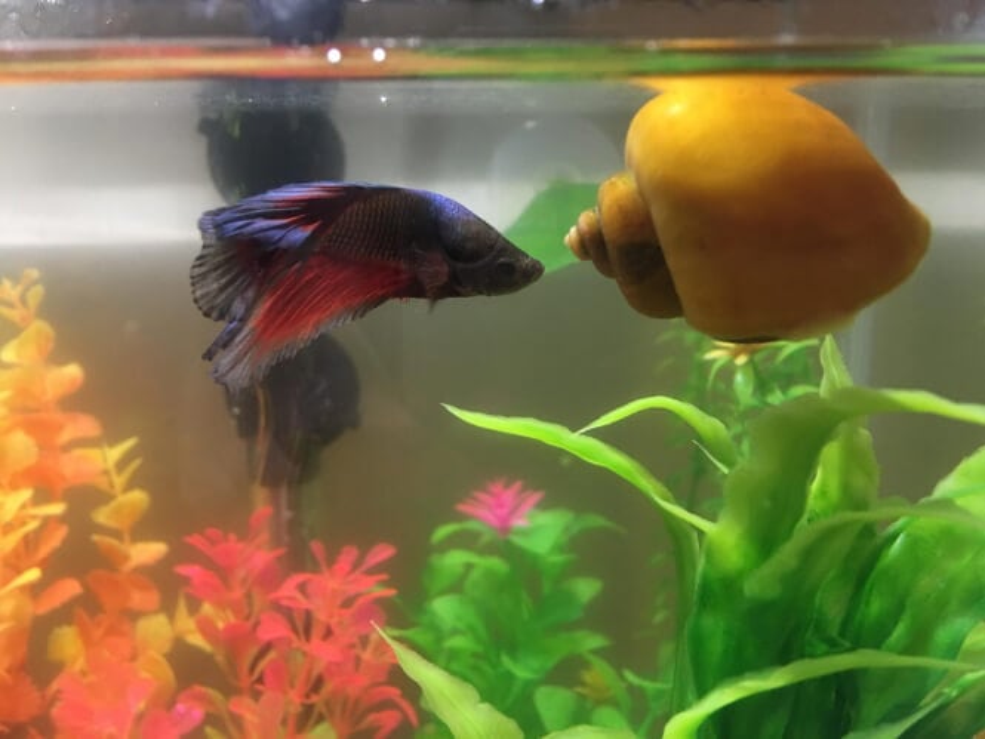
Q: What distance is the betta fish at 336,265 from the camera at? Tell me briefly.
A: The camera is 194 mm from the betta fish at 336,265.
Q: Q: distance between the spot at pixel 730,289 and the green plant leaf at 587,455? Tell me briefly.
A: 44 mm
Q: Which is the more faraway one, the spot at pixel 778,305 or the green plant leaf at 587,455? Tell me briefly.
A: Probably the green plant leaf at 587,455.
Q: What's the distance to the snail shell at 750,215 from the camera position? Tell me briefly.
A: That's 185 mm.
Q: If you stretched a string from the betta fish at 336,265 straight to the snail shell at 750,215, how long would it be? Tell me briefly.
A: About 57 mm.
